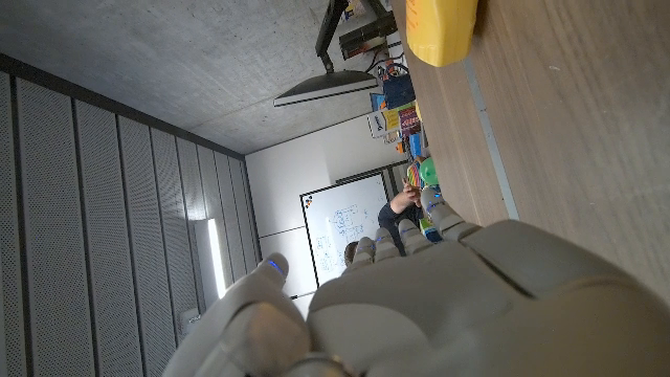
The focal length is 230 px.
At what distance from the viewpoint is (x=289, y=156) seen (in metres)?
2.52

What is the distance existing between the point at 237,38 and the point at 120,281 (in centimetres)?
131.2

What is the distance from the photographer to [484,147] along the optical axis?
0.27 metres

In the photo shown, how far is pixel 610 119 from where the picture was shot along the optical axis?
12.2cm

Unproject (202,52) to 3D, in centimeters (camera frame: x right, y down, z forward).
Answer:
(-69.9, -70.8, 121.4)

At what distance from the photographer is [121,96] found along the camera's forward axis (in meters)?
1.36

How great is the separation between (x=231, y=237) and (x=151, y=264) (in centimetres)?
75.1

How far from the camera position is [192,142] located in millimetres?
1925

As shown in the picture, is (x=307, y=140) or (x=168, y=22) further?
(x=307, y=140)

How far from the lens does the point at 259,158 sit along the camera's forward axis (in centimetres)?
259.4

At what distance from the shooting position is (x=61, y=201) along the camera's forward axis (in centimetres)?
106.4

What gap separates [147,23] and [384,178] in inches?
68.88

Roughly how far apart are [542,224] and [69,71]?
1841 millimetres

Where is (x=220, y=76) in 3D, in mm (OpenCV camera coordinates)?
(-704, -688, 1410)

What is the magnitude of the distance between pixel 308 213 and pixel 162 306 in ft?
3.91

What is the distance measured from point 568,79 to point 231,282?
2236mm

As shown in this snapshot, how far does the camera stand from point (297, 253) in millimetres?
2411

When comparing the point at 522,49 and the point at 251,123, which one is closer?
the point at 522,49

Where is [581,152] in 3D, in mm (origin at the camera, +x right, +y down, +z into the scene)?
(152, -27, 143)

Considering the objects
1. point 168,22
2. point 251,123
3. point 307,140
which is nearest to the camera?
point 168,22

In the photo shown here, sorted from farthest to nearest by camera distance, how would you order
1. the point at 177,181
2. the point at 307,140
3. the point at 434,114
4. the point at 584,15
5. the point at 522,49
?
the point at 307,140 > the point at 177,181 > the point at 434,114 > the point at 522,49 > the point at 584,15

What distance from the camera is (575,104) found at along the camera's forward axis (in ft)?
0.46
